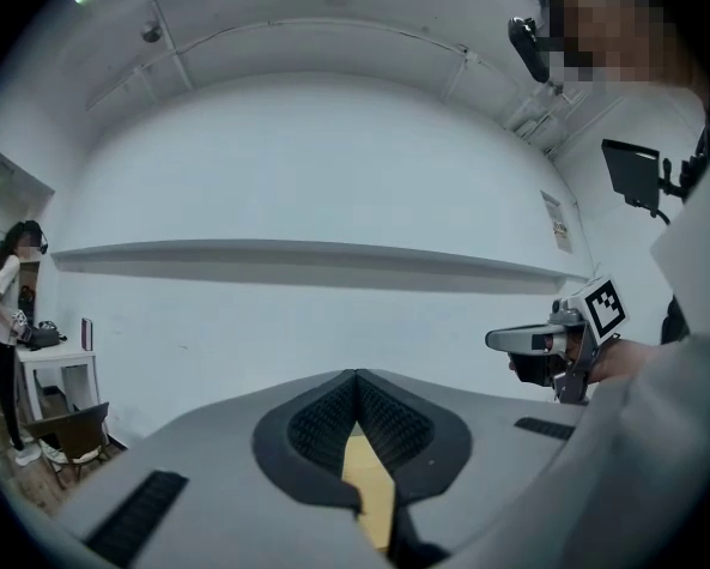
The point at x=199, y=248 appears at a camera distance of 72.0 cm.
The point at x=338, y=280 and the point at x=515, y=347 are 73.9 cm apart.
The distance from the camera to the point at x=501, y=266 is 93.4 cm.
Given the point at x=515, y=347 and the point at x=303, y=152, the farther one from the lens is the point at x=303, y=152.
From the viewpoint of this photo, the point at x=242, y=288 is 77.4 cm away.
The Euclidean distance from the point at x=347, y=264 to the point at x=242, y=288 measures 52.0 cm.
